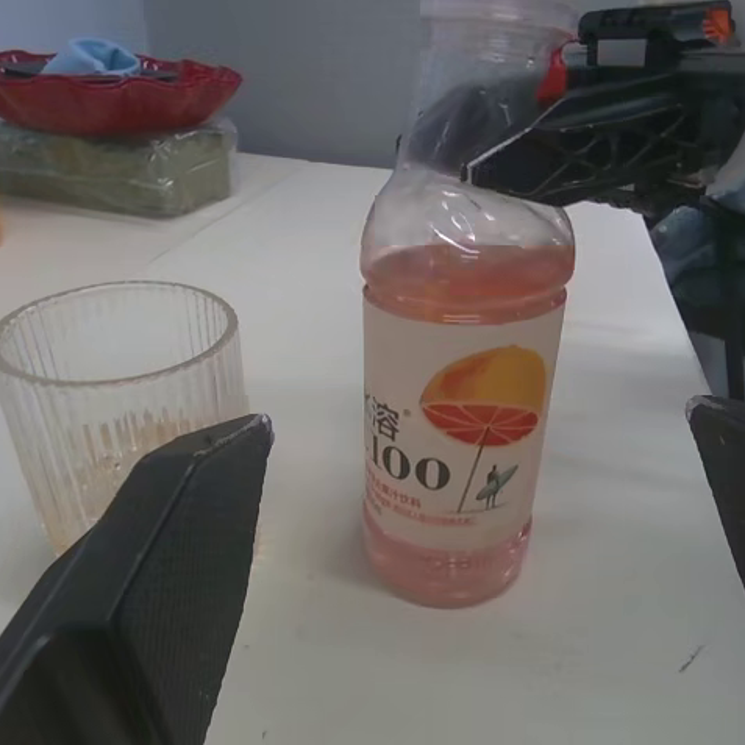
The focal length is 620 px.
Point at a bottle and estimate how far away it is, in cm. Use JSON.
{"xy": [467, 267], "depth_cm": 16.3}
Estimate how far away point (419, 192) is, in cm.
16.4
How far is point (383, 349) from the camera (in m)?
0.175
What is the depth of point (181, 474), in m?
0.071
